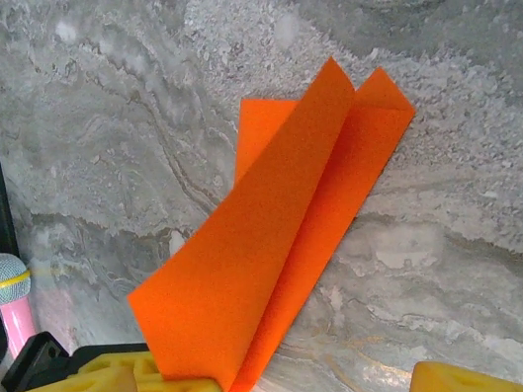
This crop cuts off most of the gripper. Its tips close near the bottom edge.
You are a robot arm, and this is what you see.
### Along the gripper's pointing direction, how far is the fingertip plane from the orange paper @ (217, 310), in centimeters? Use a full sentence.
Measured along the approach axis, the fingertips are short of the orange paper @ (217, 310) by 5.3 cm.

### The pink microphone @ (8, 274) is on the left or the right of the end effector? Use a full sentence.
Relative to the gripper, the pink microphone @ (8, 274) is on the left.

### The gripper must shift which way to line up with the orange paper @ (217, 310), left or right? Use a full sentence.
Compared with the jaws, the orange paper @ (217, 310) is off to the left.

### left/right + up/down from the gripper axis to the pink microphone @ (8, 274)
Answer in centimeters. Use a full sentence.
The in-plane displacement from the gripper axis to the pink microphone @ (8, 274) amounts to 27.0 cm to the left and 13.0 cm down.

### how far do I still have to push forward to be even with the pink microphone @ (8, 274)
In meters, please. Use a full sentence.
Depth-wise, along the approach, the pink microphone @ (8, 274) lies in front of the fingers by 0.272 m.

